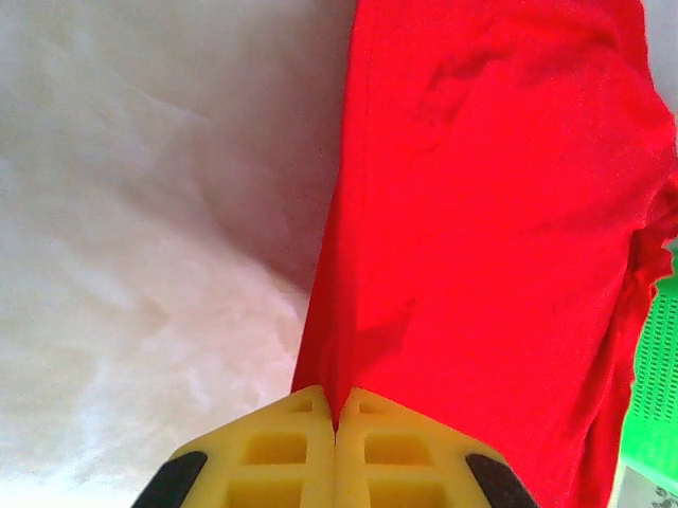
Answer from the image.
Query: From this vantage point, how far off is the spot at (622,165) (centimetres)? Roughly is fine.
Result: 37
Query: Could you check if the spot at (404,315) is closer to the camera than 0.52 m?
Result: yep
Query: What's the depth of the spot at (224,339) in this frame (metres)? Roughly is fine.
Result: 0.16
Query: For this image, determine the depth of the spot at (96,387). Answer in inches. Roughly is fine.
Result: 5
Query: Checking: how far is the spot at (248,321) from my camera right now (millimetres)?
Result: 162
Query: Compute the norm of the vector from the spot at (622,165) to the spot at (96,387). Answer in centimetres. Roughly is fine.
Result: 43
